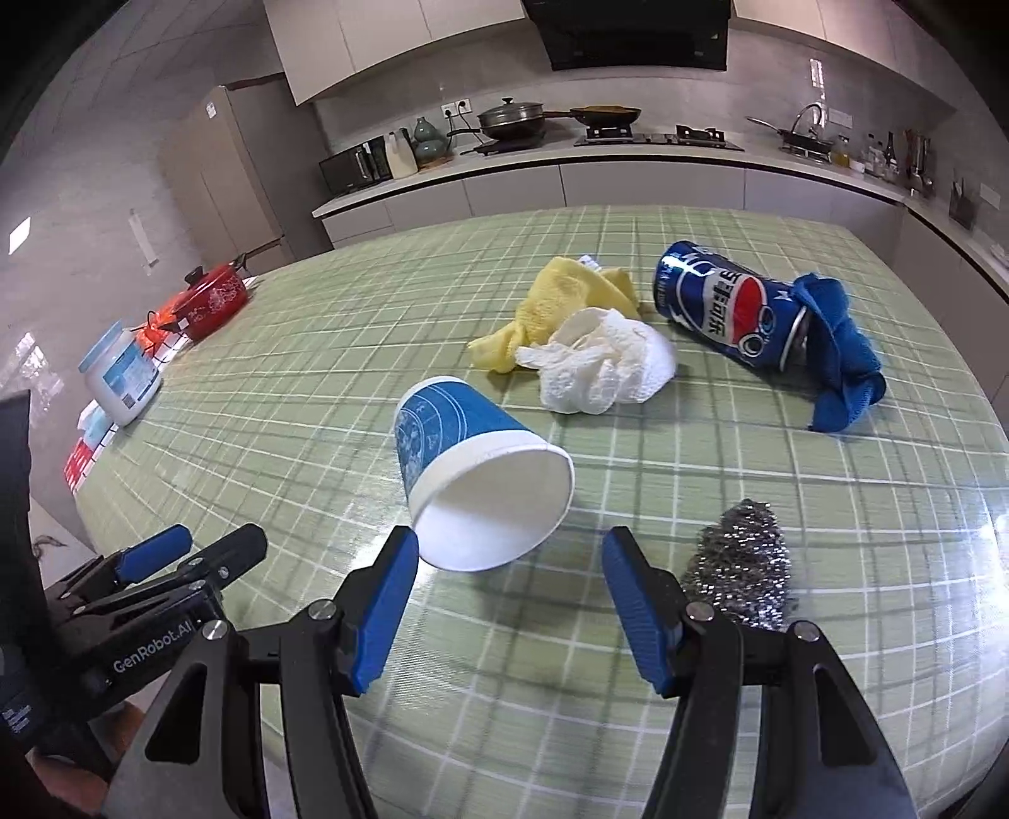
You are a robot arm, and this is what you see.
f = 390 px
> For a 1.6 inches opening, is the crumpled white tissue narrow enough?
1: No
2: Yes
1
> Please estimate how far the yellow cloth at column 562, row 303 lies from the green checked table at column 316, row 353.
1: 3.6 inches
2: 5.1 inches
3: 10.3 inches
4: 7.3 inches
3
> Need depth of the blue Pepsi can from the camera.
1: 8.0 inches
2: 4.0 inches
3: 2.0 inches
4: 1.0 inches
1
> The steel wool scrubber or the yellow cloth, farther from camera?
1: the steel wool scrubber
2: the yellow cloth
2
